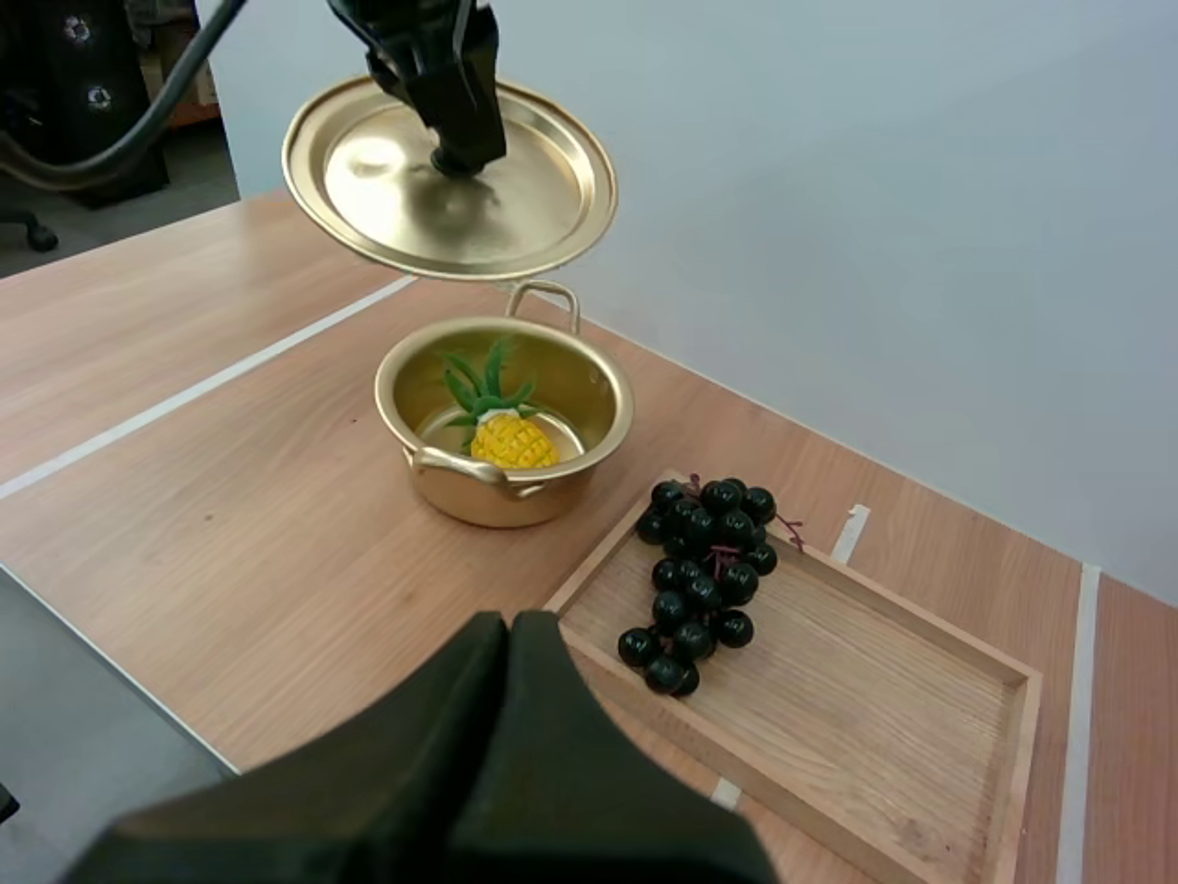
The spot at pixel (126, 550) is 0.0 centimetres above the table.
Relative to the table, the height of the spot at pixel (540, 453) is 5.5 centimetres.
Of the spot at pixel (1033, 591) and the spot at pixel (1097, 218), the spot at pixel (1097, 218) is higher.
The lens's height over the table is 36.5 centimetres.
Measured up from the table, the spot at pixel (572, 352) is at 6.7 centimetres.
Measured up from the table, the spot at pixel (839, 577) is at 2.0 centimetres.
